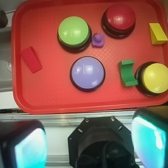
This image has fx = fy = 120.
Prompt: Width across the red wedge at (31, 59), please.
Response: 0.035 m

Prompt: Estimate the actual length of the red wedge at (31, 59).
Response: 0.067 m

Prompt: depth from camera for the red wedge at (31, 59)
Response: 0.299 m

